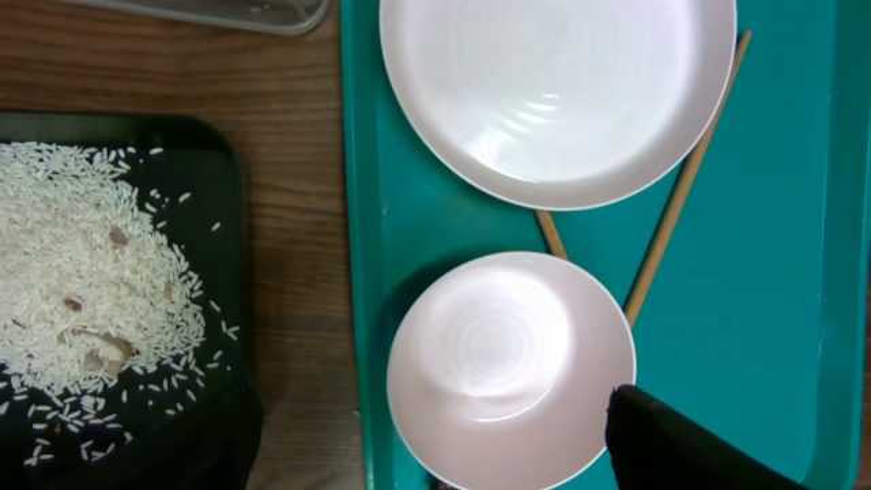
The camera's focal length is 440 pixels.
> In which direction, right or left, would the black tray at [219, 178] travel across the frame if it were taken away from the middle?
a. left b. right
a
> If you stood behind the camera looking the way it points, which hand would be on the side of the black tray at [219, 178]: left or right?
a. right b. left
b
